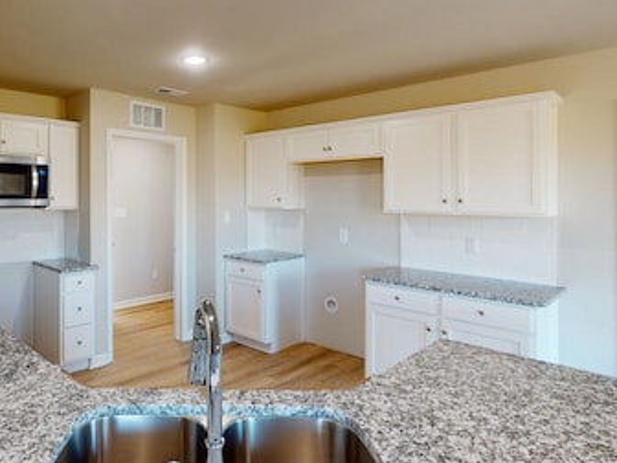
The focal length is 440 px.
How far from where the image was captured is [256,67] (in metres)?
3.06

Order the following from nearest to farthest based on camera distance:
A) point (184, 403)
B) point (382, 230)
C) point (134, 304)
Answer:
point (184, 403)
point (382, 230)
point (134, 304)

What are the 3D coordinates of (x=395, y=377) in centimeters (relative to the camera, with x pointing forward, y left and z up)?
(152, -24, -45)

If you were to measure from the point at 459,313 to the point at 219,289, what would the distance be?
7.11 feet

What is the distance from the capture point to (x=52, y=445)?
0.90 m

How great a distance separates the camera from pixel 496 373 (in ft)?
5.33

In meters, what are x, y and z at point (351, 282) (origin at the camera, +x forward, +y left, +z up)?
(4.35, -0.34, -0.45)

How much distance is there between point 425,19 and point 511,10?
1.28ft

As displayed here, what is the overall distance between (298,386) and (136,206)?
327cm

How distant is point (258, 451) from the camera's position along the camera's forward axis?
122 centimetres

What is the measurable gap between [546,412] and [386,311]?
7.07 ft

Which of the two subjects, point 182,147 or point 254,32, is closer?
point 254,32

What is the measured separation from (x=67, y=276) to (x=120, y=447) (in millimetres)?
2564

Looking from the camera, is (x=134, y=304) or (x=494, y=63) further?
(x=134, y=304)

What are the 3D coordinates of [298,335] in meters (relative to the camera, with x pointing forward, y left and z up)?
(4.62, 0.16, -1.02)

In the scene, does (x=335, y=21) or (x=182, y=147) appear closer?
(x=335, y=21)

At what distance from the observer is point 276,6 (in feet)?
6.86

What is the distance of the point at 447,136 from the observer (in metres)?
3.45

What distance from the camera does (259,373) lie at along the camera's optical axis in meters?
3.81

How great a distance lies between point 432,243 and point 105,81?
9.61ft

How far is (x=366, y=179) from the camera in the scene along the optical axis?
4193mm

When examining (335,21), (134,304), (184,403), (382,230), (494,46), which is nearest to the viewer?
(184,403)

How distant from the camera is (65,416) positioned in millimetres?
1029
